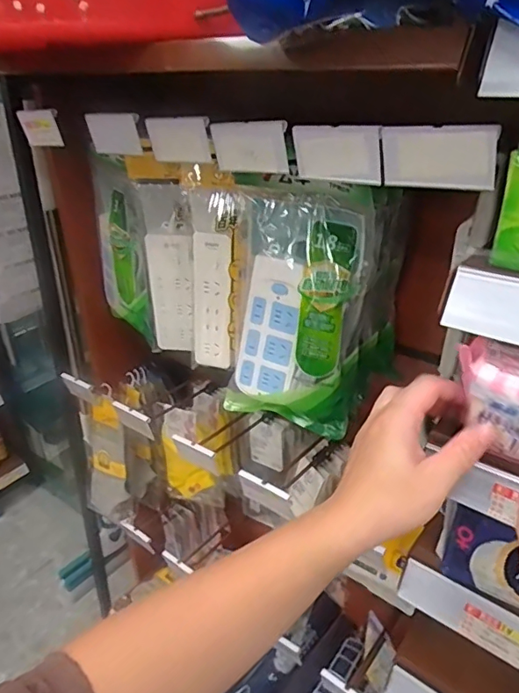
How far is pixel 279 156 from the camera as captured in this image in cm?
44.1

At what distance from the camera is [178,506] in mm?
1098

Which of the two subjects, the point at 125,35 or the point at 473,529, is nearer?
the point at 473,529

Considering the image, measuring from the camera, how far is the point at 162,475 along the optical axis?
1.055 m

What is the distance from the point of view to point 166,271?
29.25 inches

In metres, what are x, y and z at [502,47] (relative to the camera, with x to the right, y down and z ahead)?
(0.135, -0.165, 0.285)

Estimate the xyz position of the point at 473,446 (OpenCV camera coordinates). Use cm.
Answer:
(15.6, 7.3, 37.8)

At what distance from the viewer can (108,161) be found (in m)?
0.780

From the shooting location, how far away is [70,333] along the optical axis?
3.355 ft

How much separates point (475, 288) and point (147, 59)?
361 mm

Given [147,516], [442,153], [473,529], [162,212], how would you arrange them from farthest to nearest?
[147,516]
[162,212]
[473,529]
[442,153]

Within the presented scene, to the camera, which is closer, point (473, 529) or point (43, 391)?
point (473, 529)

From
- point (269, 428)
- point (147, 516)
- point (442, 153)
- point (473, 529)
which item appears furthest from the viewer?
point (147, 516)

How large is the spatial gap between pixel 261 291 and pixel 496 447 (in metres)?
0.309

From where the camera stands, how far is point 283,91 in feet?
2.702

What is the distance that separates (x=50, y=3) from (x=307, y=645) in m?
1.153

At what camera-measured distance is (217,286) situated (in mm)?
663

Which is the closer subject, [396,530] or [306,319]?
[396,530]

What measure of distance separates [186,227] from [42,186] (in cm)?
26.3

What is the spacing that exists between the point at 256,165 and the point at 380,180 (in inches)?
4.89

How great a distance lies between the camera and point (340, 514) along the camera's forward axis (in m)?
0.375

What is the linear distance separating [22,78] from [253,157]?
419 millimetres

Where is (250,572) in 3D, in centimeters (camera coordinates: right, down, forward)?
(-0.6, 16.2, 37.3)
